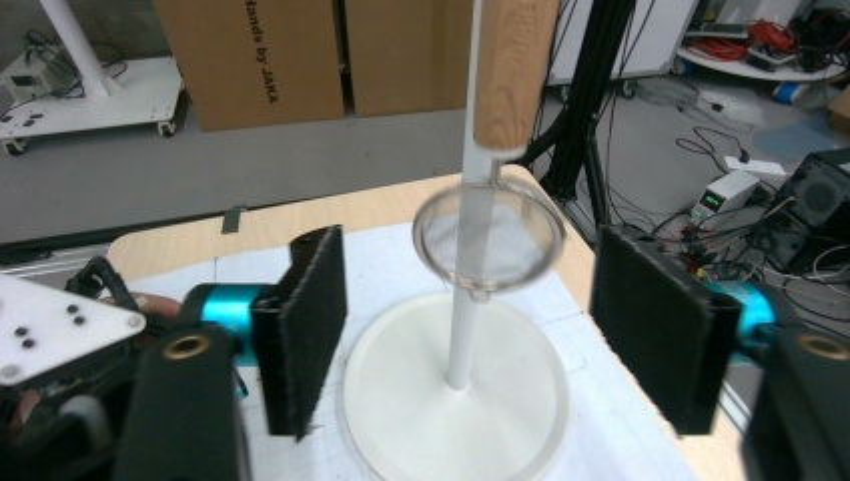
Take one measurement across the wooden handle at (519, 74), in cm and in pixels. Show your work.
Real span ≈ 2.2 cm
Edge pixels: (479, 71), (545, 76)
Span in pixels = √((545 - 479)² + (76 - 71)²) = 66 px
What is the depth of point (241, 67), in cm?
166.6
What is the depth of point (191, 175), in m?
1.63
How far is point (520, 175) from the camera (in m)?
0.68
